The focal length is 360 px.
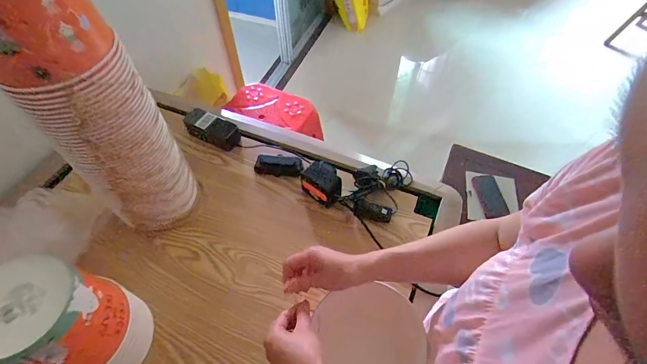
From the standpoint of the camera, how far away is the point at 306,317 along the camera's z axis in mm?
482

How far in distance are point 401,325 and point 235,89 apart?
1246mm

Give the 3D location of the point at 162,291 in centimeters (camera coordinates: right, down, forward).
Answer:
(-29.3, 19.8, 64.7)

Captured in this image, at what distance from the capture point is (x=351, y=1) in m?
2.42

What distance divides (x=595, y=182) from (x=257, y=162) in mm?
640

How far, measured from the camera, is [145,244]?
70.7 centimetres

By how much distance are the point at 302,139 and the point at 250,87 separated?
0.48 meters

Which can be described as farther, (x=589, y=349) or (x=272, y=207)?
(x=272, y=207)

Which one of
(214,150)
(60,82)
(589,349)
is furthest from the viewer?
(214,150)

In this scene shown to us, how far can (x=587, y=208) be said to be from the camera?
295 millimetres

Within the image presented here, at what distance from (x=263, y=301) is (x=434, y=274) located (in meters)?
0.32

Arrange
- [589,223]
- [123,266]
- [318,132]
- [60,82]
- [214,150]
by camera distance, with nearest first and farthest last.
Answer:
1. [589,223]
2. [60,82]
3. [123,266]
4. [214,150]
5. [318,132]

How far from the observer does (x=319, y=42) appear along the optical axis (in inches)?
92.66

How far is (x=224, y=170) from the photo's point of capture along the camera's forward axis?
0.83 metres

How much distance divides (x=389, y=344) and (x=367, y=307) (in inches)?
2.94

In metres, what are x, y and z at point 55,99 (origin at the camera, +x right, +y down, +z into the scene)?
(-0.341, -0.105, 0.454)

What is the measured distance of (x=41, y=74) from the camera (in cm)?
42.6

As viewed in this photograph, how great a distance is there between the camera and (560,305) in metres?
0.28

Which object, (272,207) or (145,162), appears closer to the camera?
(145,162)

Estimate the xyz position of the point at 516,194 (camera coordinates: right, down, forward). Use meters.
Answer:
(0.661, 0.042, 1.224)

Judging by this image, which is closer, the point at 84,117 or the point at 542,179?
the point at 84,117

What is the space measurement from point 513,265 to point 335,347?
396 mm

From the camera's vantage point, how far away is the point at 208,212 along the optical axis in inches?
29.66
